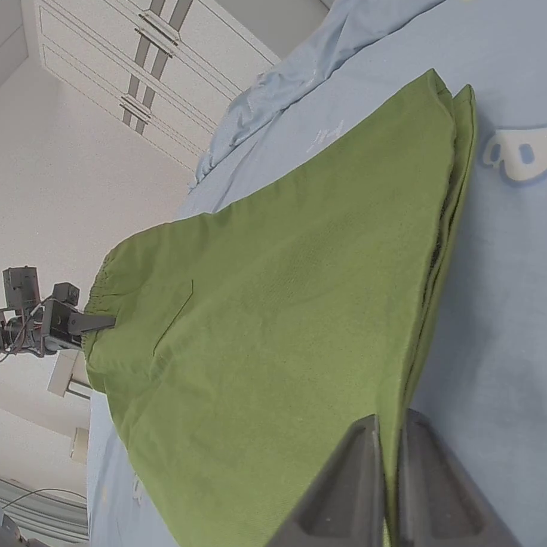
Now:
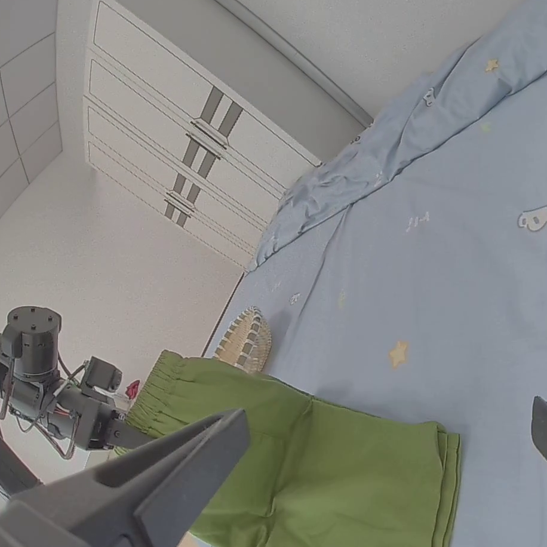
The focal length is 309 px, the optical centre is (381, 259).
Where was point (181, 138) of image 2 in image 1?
[131, 34]
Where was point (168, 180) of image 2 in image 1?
[122, 83]
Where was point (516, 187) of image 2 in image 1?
[496, 80]
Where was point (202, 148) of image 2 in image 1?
[154, 45]
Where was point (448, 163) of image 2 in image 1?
[398, 49]
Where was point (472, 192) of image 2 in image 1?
hidden
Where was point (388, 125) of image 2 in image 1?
[344, 6]
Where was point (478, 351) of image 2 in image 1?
hidden
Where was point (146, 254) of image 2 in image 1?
[109, 164]
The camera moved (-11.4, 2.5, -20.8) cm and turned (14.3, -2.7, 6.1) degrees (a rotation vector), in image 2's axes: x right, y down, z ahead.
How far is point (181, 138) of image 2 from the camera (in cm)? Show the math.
Match in image 1: (131, 34)
Lens distortion: too large to triangulate
Depth by eye: about 152.8 cm
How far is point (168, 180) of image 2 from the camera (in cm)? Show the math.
Match in image 1: (122, 83)
Lens distortion: too large to triangulate
Depth by eye: about 185.9 cm
